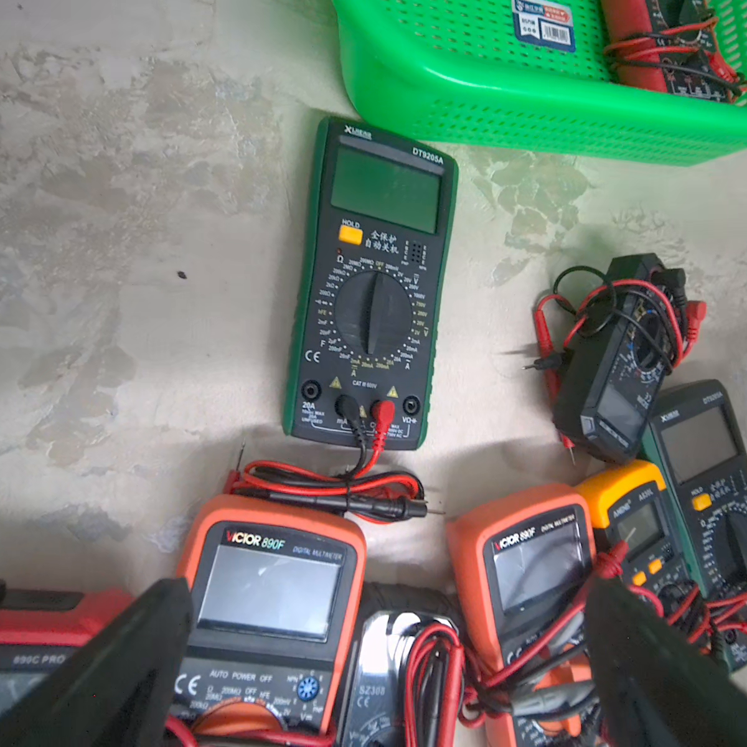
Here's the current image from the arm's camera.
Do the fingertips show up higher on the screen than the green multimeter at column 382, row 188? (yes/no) no
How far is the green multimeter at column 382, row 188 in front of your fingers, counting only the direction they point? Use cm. 18.8 cm
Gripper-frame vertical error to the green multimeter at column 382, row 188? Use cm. 6.4 cm up
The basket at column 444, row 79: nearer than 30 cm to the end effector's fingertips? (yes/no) yes
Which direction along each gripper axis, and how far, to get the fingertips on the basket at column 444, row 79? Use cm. 2.1 cm right; 10.8 cm up; 13.8 cm forward
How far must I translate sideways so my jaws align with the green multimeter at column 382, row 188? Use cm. 0.7 cm left
